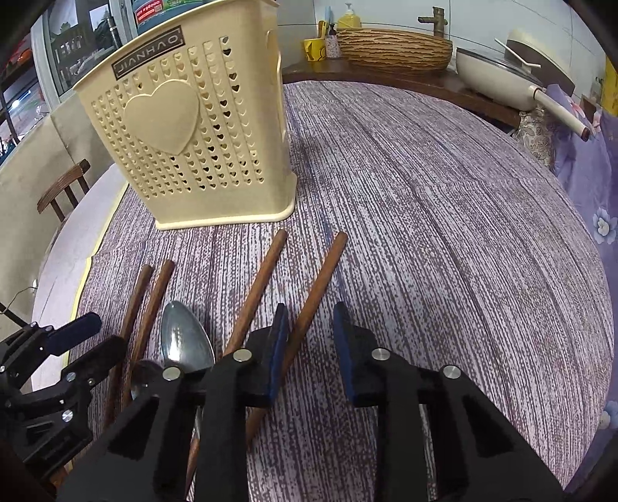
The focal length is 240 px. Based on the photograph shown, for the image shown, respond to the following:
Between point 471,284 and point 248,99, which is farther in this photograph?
point 471,284

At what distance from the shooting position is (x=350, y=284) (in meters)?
0.140

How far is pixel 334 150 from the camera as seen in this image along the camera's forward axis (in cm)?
23.5

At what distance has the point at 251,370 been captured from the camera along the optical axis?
0.074m

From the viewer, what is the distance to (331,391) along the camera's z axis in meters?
0.103

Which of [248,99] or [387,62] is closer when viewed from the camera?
[248,99]

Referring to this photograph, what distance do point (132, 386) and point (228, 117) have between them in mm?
165

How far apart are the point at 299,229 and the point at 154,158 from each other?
0.117 m

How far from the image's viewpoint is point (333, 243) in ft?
0.517

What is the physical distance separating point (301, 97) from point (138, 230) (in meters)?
0.347

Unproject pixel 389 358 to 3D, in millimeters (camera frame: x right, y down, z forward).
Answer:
(29, 39, 75)

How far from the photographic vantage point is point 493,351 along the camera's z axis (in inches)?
3.93

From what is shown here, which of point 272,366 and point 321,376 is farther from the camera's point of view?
point 321,376

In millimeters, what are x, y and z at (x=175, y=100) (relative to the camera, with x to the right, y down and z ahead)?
(-74, -82, 97)

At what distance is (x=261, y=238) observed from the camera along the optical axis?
0.552 ft

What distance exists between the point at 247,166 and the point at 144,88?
0.086 m

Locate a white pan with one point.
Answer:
(502, 77)

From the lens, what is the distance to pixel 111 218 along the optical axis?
0.214 metres
